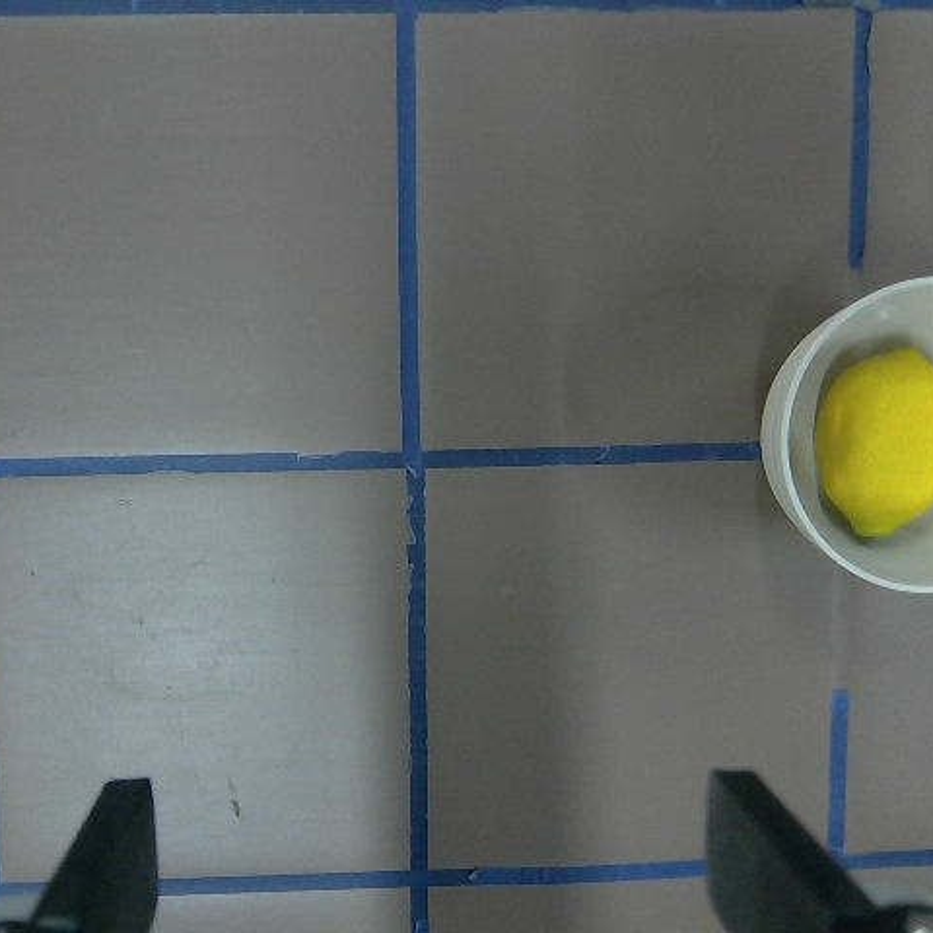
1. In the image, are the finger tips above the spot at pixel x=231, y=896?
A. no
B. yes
B.
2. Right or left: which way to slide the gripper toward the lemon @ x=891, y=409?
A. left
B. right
B.
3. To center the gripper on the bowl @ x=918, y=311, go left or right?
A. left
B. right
B.
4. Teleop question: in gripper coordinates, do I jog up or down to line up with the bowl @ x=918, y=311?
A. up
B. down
A.
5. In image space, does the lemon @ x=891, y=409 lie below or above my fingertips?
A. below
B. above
B.
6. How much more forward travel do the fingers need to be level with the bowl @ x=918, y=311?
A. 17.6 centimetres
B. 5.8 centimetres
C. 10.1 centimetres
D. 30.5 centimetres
D.
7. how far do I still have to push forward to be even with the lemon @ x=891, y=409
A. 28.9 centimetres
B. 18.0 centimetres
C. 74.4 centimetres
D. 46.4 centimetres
A.
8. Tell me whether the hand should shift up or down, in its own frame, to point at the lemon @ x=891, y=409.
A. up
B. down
A.
